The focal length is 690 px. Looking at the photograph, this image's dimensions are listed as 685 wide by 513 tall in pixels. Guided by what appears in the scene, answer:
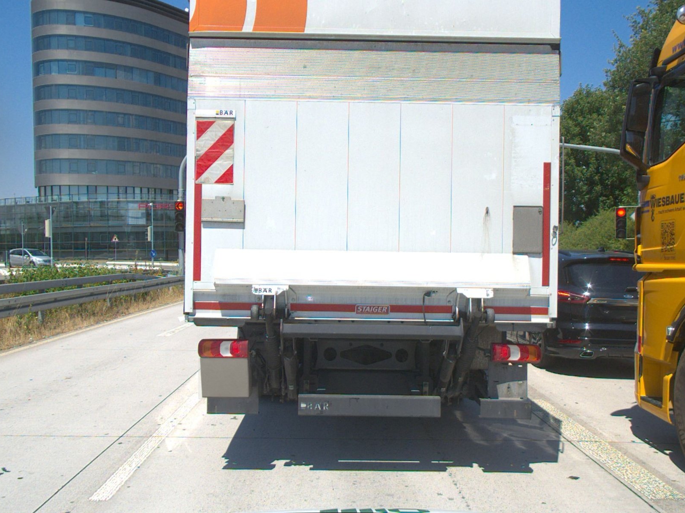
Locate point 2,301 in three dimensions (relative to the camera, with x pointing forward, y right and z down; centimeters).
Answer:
(1156, -570, 72)

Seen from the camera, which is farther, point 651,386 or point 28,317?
point 28,317

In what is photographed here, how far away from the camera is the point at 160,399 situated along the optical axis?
7210mm

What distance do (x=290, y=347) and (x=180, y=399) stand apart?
1415mm

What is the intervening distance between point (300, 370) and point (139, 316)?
12.5 meters

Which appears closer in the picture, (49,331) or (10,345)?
(10,345)

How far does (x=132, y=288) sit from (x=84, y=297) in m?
3.42

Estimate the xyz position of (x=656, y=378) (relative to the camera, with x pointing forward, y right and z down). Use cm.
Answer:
(587, 266, 98)

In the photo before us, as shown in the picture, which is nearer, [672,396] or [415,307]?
[415,307]

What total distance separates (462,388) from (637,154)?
241 cm

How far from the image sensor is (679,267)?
5.31 m

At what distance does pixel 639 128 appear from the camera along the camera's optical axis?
18.6ft

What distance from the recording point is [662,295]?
556 centimetres

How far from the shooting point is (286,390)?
5085 millimetres

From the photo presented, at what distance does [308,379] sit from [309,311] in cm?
64

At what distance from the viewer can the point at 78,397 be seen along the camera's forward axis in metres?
7.32

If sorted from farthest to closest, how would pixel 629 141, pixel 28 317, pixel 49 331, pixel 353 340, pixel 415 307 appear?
pixel 28 317
pixel 49 331
pixel 629 141
pixel 353 340
pixel 415 307

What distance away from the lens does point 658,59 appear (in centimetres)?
605

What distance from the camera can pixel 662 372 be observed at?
230 inches

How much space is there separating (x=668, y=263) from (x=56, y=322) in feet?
38.8

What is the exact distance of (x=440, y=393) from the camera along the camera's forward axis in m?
4.84

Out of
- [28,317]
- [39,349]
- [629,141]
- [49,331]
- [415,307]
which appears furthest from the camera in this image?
[28,317]

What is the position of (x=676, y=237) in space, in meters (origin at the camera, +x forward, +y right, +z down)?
(5.42, 2.61, -0.14)
